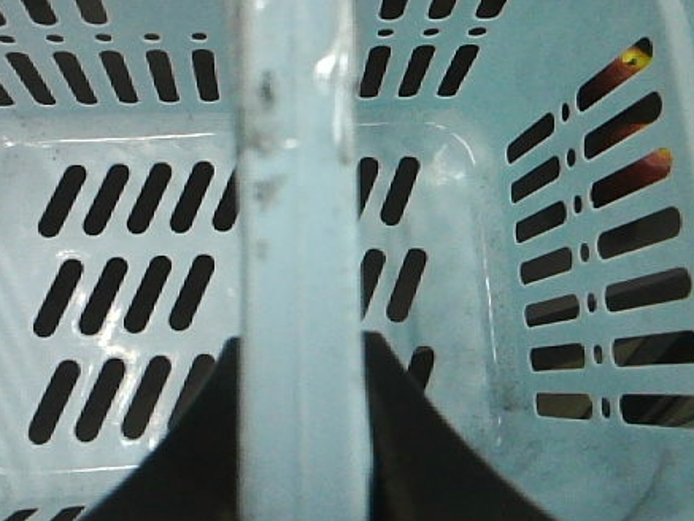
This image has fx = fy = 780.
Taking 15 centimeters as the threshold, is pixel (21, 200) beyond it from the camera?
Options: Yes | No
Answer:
Yes
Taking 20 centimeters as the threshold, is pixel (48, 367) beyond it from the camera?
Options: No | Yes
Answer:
Yes
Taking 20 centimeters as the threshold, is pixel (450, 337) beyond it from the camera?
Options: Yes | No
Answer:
Yes
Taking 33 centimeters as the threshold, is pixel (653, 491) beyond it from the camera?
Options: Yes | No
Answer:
No
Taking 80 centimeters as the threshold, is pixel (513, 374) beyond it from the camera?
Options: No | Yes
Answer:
No
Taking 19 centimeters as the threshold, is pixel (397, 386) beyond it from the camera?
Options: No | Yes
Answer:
No
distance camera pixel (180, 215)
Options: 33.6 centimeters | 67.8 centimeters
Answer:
33.6 centimeters
